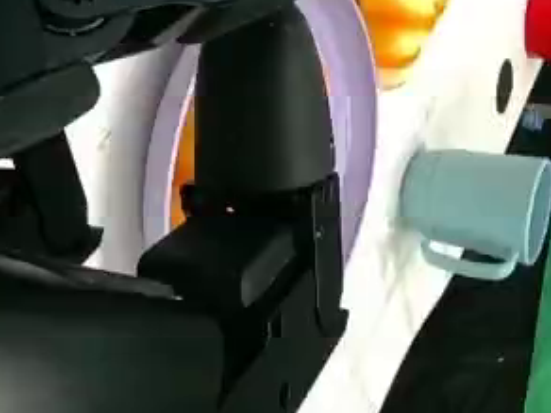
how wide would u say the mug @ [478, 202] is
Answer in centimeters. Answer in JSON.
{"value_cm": 10.8}
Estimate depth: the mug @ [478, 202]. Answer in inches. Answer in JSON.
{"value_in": 20.7}
